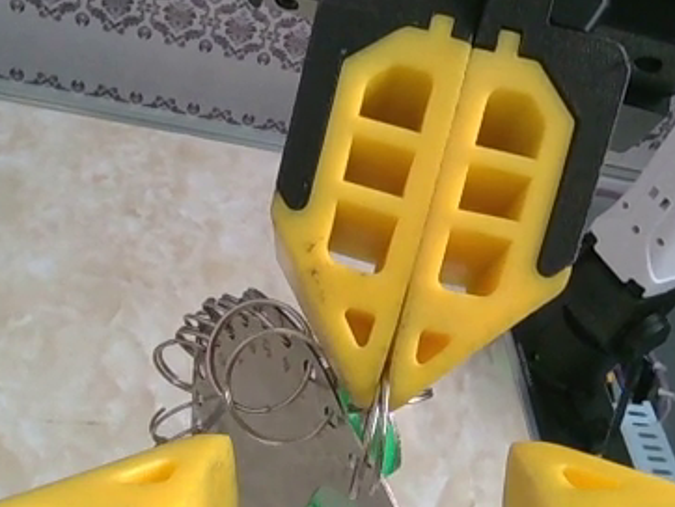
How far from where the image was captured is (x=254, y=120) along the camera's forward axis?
0.81m

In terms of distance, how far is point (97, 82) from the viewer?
762 mm

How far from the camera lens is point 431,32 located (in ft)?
0.39

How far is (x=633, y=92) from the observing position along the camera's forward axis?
0.16 meters

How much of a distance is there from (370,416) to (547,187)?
0.05m

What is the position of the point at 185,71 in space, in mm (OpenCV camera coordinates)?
(-157, -189, 757)

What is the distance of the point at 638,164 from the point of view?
0.87m

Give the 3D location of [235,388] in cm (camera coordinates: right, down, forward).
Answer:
(-1.9, 2.5, 14.1)

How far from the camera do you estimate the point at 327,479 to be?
0.14 meters

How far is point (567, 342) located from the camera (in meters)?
0.57

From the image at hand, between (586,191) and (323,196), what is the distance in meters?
0.04

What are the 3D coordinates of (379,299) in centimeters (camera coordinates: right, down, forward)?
(0.7, 0.7, 12.3)

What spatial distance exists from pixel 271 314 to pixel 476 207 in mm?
43

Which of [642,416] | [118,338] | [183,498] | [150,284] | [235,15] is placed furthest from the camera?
[235,15]

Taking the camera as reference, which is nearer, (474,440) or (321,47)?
(321,47)

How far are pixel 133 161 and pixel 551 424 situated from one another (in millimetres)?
419

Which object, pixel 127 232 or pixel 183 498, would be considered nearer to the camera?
pixel 183 498

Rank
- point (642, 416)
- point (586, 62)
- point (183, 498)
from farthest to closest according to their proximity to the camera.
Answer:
point (642, 416) → point (586, 62) → point (183, 498)

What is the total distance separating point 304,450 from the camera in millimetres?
139

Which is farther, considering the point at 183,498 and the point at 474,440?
the point at 474,440

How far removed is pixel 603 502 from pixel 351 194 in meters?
0.06

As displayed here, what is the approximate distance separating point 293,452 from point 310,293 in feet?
0.11

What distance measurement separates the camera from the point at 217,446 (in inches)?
3.53
